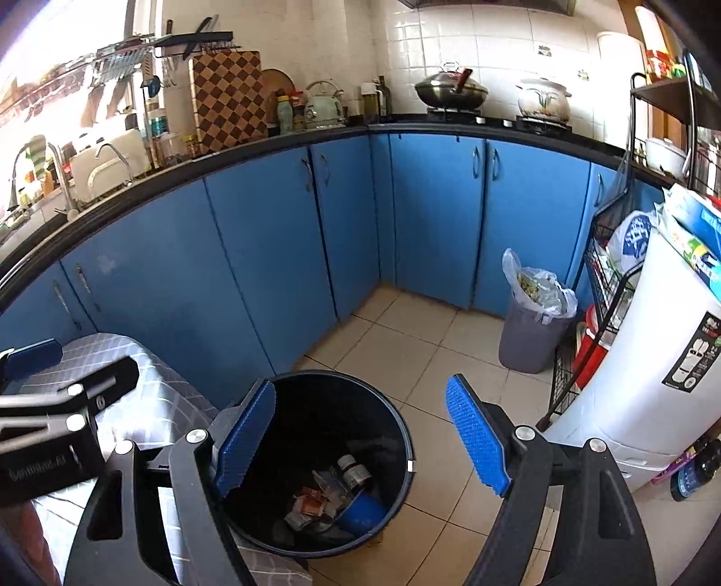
Is the surface at <165, 263> set back farther from the camera than the surface at <415, 509>?
a. No
b. Yes
=> a.
Range to the surface at <415, 85>?
a. 44.6 centimetres
b. 91.8 centimetres
=> b.
Less than 60 centimetres between the lens and the surface at <428, 133>?
a. No
b. Yes
=> a.
Which of the surface at <324, 141> and the surface at <286, 123> is the camera farther from?
a. the surface at <286, 123>
b. the surface at <324, 141>
=> a.
Depth reading at the surface at <292, 244>?
a. 39.5 centimetres
b. 82.1 centimetres
c. 57.0 centimetres
=> b.
Any idea how far the surface at <292, 244> is from the surface at <415, 509>?
a. 84.6 centimetres
b. 168.6 centimetres
=> a.
In the actual world, the surface at <165, 263> is how far from the surface at <324, 141>?
a. 221.5 centimetres
b. 61.1 centimetres
c. 116.3 centimetres
d. 421.8 centimetres
=> b.
